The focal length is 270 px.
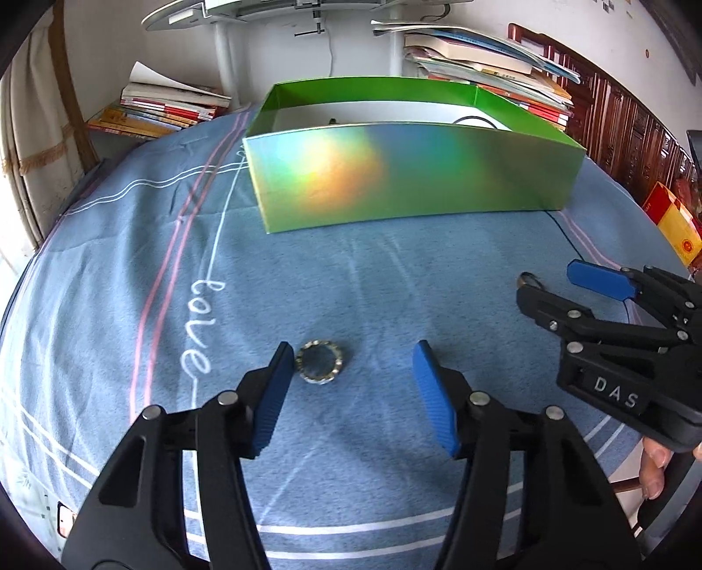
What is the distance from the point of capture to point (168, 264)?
0.17m

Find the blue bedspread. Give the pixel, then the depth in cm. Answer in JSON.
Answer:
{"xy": [395, 281], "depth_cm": 15.9}

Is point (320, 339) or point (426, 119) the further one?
point (426, 119)

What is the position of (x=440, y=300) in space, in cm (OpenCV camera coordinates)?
(5.2, 1.3, 14.9)

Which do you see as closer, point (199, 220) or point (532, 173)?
point (532, 173)

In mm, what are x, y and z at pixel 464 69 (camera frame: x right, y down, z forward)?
(179, -328, 301)

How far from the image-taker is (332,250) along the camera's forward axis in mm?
176

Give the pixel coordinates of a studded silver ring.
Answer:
(320, 362)

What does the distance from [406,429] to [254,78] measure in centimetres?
67.6

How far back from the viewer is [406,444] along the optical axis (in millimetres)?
100

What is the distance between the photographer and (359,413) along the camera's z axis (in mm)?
111

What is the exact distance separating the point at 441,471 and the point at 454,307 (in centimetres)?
9.0

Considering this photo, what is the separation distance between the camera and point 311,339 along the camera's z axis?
0.14 metres

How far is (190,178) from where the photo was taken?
25.6cm

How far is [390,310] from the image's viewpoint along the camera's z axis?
0.479 ft

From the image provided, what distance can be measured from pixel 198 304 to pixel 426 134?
0.568 ft

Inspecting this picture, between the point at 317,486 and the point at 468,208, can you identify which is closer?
the point at 317,486

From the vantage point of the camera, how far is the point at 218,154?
290mm

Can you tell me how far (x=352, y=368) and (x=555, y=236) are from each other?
0.668 feet
